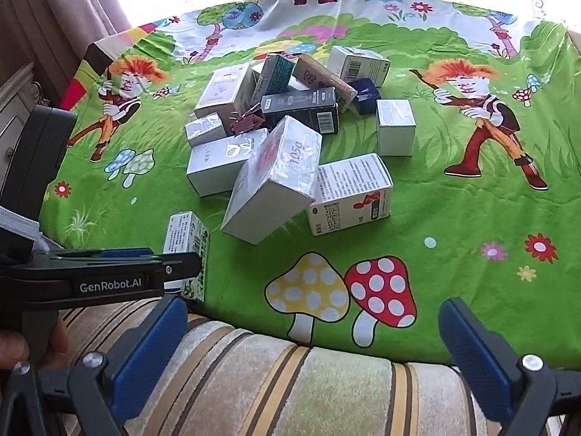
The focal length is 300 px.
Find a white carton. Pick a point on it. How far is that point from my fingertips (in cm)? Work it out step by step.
Where the fingertips would meet: pixel (315, 291), depth ≈ 12.9 cm
White carton: pixel (352, 188), depth ≈ 22.3 cm
Forward = object depth − fingertip depth = 22.3 − 12.9 = 9.4 cm
Right of the fingertips ≈ 2.8 cm
Down from the fingertips ≈ -5.1 cm
Distance = √(forward² + right² + down²) = √(9.4² + 2.8² + (-5.1)²) = 11.1 cm
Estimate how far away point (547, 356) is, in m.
0.15
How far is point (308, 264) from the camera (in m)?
0.24
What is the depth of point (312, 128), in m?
0.32
